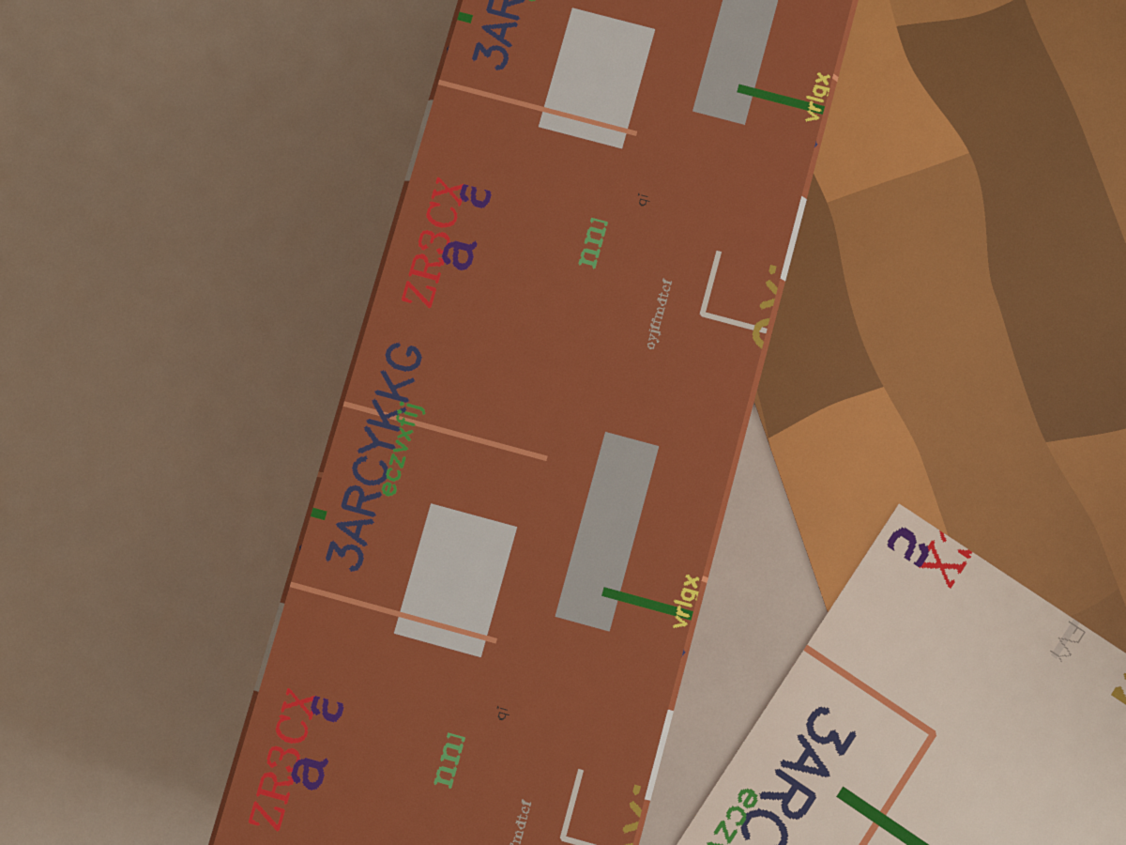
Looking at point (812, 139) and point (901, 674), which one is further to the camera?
point (901, 674)

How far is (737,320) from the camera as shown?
23.8 centimetres

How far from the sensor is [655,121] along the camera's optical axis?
0.794 feet

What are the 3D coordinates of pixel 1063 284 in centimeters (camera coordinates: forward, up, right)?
(40.1, 3.1, 11.3)

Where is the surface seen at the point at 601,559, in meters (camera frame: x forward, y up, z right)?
(0.233, -0.018, 0.005)

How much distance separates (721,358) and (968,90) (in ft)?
0.649

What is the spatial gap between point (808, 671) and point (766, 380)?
2.56 inches

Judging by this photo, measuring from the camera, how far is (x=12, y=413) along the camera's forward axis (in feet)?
1.307

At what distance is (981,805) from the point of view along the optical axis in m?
0.383

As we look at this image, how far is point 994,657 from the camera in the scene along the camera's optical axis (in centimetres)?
38.8

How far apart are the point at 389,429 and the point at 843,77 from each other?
0.688ft

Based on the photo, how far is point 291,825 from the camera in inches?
8.97

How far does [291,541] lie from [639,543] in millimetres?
175

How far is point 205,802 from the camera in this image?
385 millimetres

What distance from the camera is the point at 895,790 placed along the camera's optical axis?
384mm

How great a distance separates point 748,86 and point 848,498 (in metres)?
0.168

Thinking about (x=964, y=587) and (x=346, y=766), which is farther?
(x=964, y=587)

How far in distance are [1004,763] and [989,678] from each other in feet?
0.061

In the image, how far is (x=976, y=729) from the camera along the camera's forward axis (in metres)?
0.386

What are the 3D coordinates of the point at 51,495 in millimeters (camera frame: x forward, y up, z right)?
(396, -16, -114)
